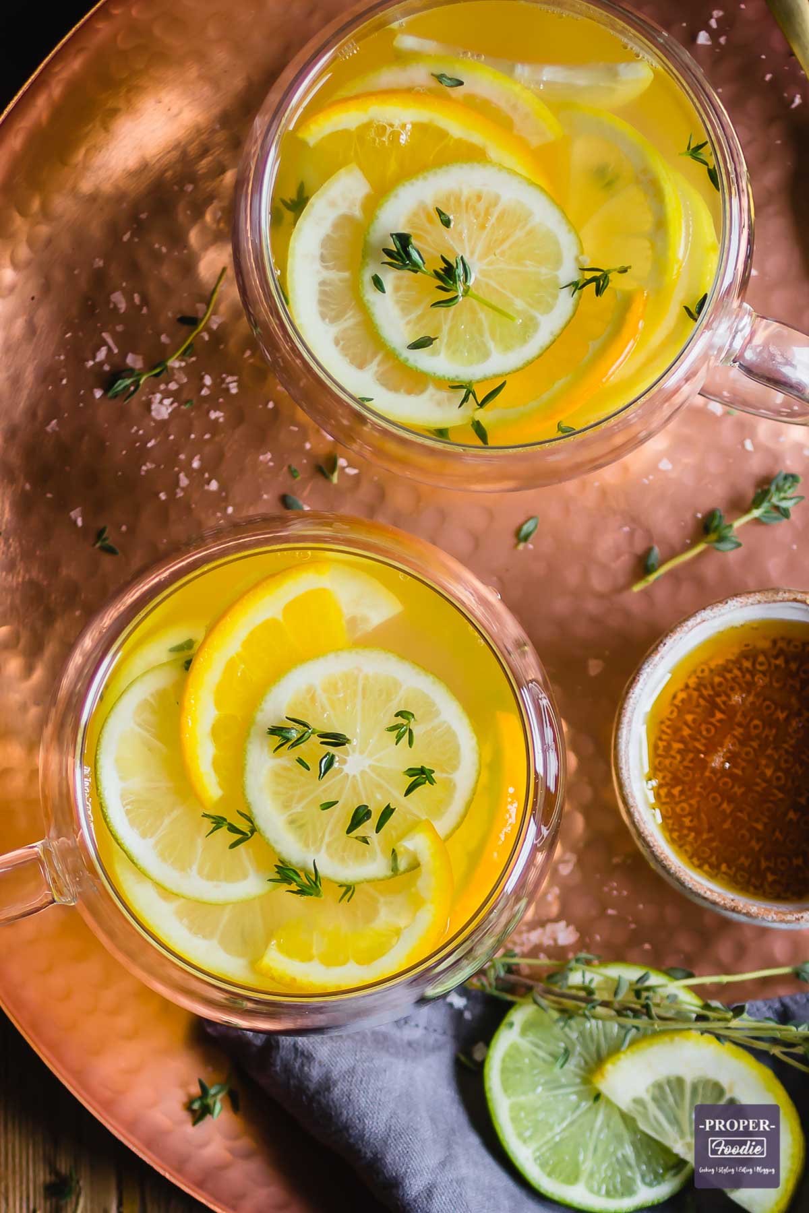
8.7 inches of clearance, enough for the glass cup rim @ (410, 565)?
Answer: yes
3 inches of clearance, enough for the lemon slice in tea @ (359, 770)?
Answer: yes
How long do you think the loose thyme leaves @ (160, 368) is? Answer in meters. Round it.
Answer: about 0.04 meters
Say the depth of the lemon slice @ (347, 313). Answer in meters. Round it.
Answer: about 0.28 meters
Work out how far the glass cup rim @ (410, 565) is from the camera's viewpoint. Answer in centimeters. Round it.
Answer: about 29 centimeters
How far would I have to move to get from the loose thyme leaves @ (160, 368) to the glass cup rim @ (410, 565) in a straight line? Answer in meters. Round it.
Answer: about 0.07 meters
